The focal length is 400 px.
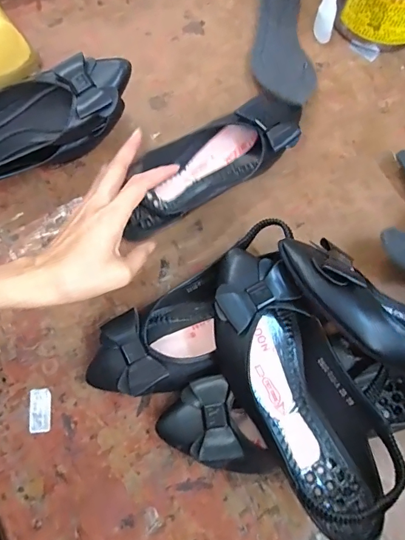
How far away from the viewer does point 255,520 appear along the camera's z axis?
1.251 ft

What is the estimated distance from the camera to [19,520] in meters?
0.38

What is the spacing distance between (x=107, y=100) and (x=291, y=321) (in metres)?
0.29

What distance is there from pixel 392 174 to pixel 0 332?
0.48m

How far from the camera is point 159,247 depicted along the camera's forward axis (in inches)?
17.85

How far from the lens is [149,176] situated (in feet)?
1.14

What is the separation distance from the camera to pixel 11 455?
1.291 ft

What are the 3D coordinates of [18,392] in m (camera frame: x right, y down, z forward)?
(-0.184, 0.122, 0.408)

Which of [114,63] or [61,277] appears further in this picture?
[114,63]

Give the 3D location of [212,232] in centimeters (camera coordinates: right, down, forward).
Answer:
(1.2, -4.4, 46.3)

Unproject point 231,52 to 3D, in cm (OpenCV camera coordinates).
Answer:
(3.9, -29.5, 53.4)

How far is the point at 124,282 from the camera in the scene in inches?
13.67

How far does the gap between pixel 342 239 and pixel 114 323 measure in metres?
0.27

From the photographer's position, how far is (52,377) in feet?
1.36

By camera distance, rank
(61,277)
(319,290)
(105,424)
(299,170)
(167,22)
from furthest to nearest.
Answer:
(167,22), (299,170), (105,424), (319,290), (61,277)

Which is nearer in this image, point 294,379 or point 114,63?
point 294,379

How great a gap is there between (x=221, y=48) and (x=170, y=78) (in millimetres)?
86

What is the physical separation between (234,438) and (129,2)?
22.98 inches

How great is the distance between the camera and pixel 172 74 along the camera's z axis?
521mm

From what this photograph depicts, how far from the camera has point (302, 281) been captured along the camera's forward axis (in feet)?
1.21

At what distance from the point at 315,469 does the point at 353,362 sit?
10.4 cm

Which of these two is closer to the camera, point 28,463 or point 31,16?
point 28,463

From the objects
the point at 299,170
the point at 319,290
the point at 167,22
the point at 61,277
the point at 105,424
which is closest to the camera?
the point at 61,277
